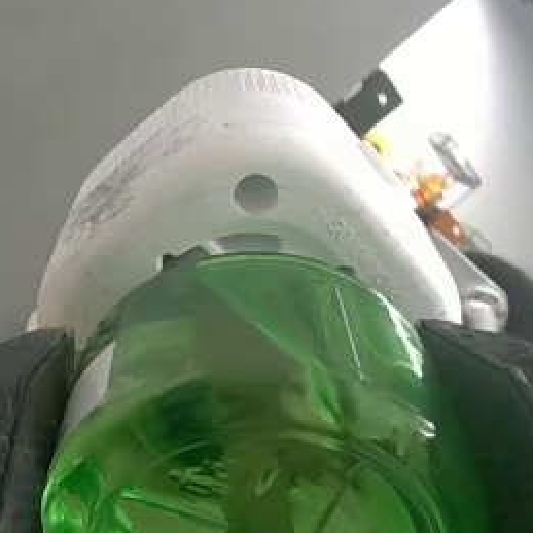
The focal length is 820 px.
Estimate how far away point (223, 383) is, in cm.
7.3
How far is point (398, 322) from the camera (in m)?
0.09
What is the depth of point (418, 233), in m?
0.11
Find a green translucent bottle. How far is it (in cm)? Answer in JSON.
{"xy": [264, 513], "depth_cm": 7.8}
